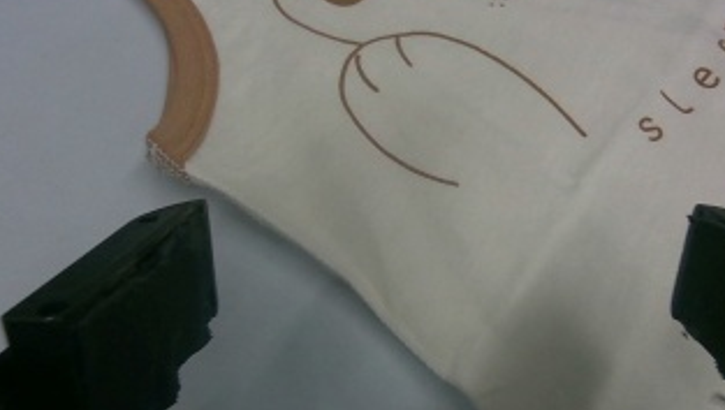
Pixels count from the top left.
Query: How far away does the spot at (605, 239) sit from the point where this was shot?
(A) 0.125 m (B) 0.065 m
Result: (A)
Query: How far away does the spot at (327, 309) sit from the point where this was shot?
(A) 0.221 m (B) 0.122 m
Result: (B)
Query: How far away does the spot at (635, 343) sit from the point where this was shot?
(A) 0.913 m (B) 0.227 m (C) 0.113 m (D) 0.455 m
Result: (C)
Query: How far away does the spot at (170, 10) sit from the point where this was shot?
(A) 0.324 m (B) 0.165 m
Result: (B)
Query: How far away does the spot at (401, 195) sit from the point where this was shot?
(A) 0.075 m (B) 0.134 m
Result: (B)
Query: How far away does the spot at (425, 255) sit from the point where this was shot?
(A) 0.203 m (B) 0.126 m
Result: (B)
